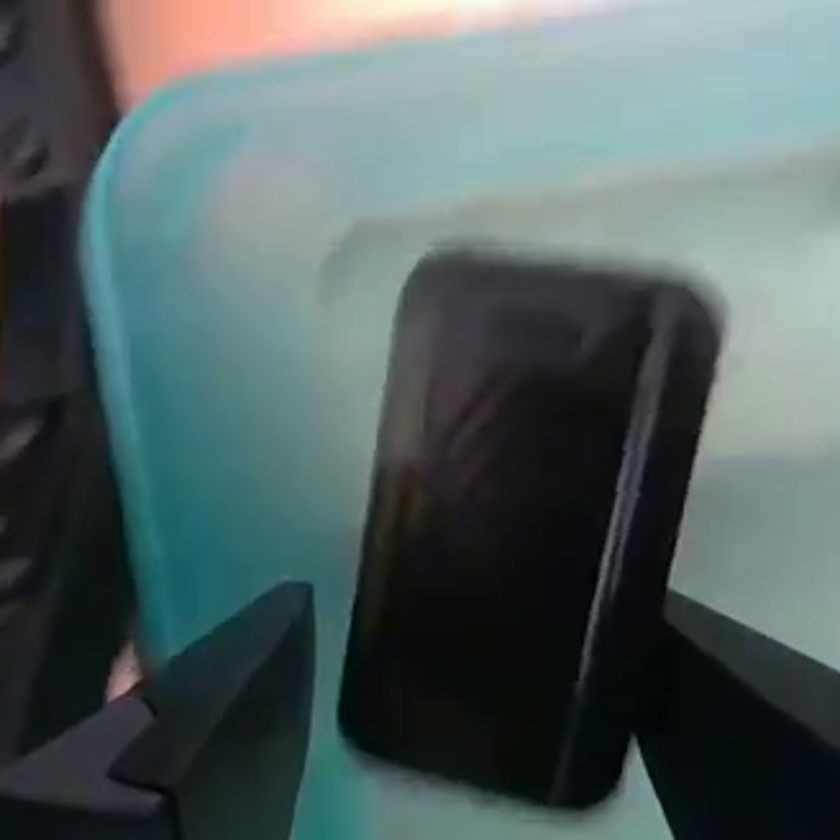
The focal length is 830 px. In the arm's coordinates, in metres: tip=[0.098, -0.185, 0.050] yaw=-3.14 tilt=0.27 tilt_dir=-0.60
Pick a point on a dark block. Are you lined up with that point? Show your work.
Dark block: at (523, 523)
Where the gripper would land: (460, 613)
Gap right in the image ≈ 0.009 m
Gap up in the image ≈ 0.018 m
Image right, in the arm's axes = (cos(yaw), sin(yaw)) = (cos(-3.14), sin(-3.14)) = (-1.000, -0.002)
Image up, in the arm's axes = (-sin(yaw), cos(yaw)) = (0.002, -1.000)
Move = gap right · image right + gap up · image up = 0.009 · (-1.000, -0.002) + 0.018 · (0.002, -1.000) = (-0.009, -0.018) m
Goal = tip + move = (0.098, -0.185) + (-0.009, -0.018) = (0.089, -0.203) m
Distance to move = √((-0.009)² + (-0.018)²) = 0.02012 m
Lined up (within 0.02 m)? 0.02012 ≥ 0.02, so no
